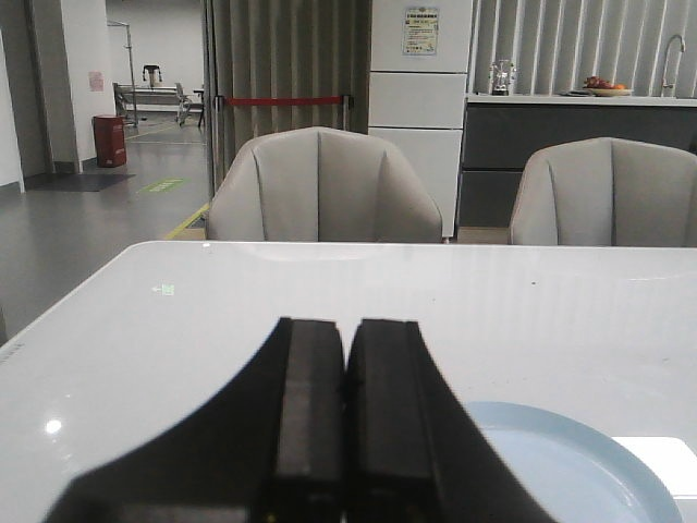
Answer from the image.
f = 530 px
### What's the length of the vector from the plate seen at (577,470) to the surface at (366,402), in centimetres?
37.4 cm

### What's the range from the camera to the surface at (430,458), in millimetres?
74 mm

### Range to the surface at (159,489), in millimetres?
63 mm

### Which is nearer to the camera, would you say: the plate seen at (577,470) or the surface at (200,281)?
the plate seen at (577,470)

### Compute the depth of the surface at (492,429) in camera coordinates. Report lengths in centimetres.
43.3 cm

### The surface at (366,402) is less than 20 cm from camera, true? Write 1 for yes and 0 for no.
1

